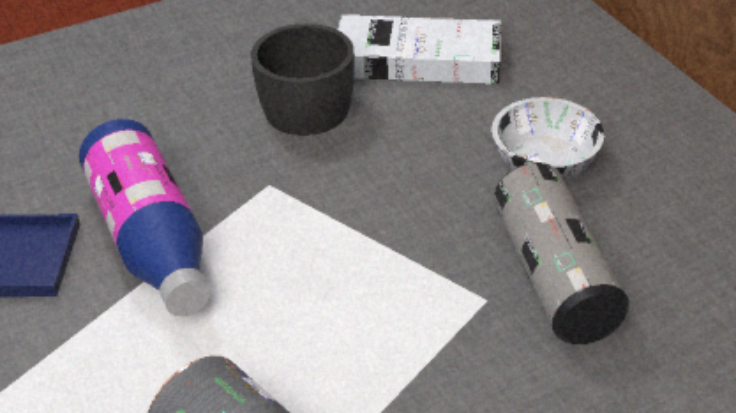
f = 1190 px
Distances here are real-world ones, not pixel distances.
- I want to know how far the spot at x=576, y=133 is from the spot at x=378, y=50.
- 18.7 centimeters.
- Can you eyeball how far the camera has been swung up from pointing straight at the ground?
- 48 degrees.
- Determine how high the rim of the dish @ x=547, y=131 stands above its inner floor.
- 2.6 centimeters.
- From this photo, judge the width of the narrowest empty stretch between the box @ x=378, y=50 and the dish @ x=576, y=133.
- 6.1 centimeters.
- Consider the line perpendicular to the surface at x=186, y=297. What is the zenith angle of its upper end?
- 90 degrees.
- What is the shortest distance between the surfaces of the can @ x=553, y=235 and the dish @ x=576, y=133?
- 1.5 centimeters.
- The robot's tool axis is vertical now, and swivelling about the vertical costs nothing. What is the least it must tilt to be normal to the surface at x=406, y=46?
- 0 degrees.
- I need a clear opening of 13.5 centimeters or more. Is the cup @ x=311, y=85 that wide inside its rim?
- No.
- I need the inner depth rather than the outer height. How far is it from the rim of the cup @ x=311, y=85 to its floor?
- 5.0 centimeters.
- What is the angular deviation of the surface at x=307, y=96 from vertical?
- 2 degrees.
